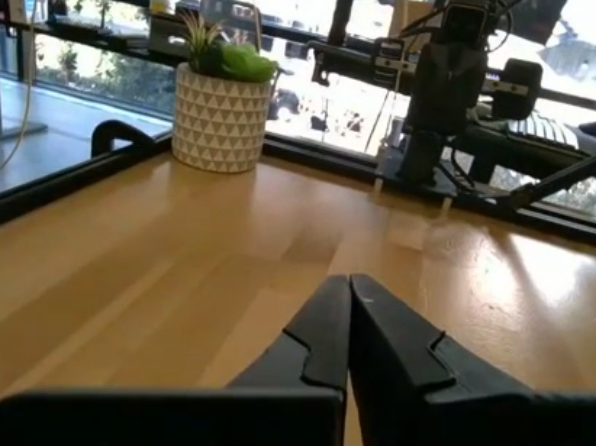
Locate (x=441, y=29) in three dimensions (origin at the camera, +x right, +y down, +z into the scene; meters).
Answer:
(0.165, -0.223, 0.534)

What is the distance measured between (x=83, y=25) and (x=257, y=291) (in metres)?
2.104

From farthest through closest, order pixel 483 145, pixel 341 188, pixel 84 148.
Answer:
pixel 84 148 → pixel 483 145 → pixel 341 188

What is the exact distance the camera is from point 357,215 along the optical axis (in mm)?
610

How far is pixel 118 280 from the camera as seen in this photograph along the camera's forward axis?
1.264 feet

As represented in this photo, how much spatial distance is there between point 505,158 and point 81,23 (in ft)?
6.367

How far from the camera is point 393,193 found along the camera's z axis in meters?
0.718

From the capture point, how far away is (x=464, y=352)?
69 mm

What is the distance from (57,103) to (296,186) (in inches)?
142.96

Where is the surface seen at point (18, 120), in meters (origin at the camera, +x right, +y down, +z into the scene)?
(-1.832, -0.670, 3.076)

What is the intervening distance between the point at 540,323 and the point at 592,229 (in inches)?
13.17

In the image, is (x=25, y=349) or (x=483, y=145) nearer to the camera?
(x=25, y=349)

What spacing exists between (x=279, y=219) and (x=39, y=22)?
2.070 metres

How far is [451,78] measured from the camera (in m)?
0.502

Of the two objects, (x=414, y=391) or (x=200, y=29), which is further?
(x=200, y=29)

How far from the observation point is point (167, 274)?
1.338ft

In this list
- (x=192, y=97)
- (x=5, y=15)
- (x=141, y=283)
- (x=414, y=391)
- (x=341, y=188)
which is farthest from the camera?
(x=5, y=15)

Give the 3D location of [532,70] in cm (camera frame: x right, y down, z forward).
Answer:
(26.1, -17.0, 51.2)

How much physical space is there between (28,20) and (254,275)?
2.082 metres

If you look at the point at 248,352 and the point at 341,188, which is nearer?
the point at 248,352

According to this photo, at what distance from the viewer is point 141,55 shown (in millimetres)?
2005

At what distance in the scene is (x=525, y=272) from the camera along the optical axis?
55.6 centimetres

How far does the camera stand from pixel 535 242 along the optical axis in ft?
2.143
